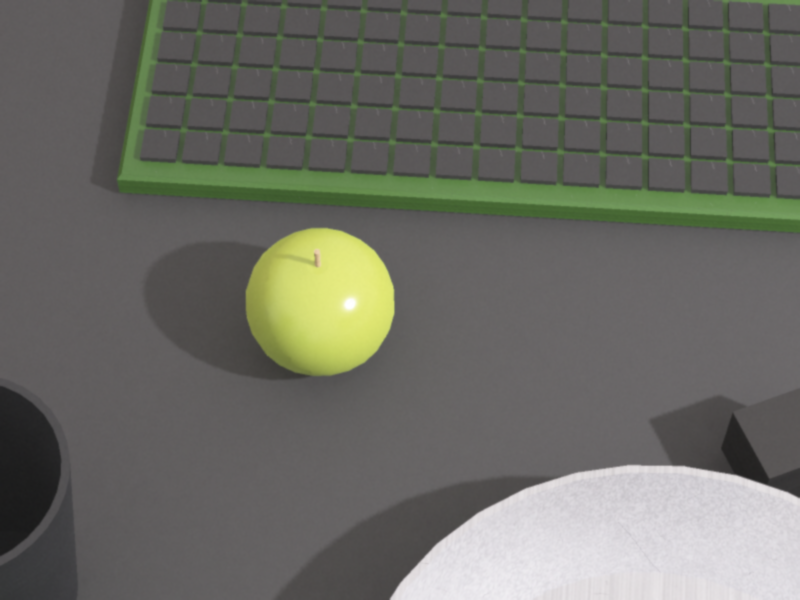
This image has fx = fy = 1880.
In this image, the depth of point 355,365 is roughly 78.3cm.
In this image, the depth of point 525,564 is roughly 73.7cm.
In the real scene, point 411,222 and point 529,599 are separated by 18.9cm, point to point.
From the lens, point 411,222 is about 84.5cm away.
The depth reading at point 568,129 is 85.2cm.
